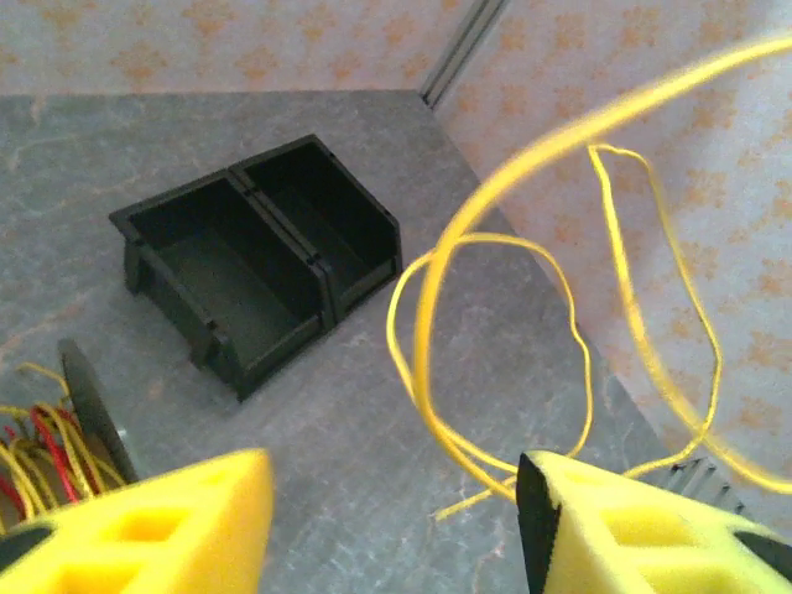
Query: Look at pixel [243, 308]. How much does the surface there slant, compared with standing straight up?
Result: 89°
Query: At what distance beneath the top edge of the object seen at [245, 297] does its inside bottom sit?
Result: 0.076 meters
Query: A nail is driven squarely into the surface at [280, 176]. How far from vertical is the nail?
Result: 87°
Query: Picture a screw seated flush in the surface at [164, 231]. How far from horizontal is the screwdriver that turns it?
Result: 1°
